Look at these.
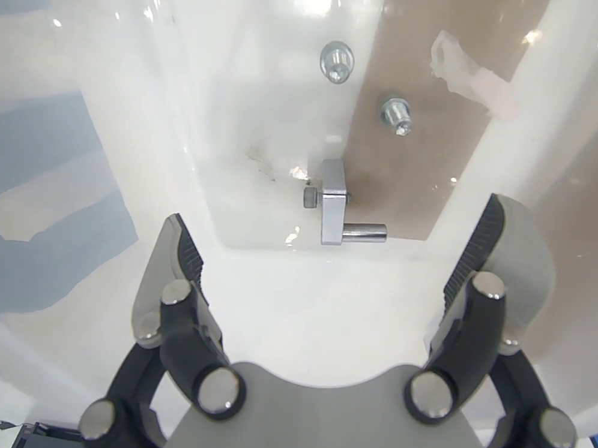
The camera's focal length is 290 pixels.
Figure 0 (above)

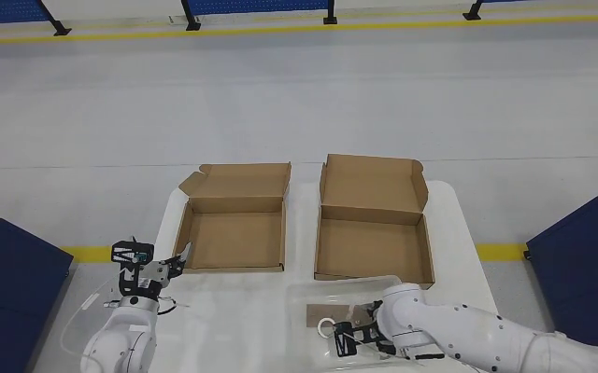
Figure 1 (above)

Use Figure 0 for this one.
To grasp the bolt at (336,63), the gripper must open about 1.4 cm.
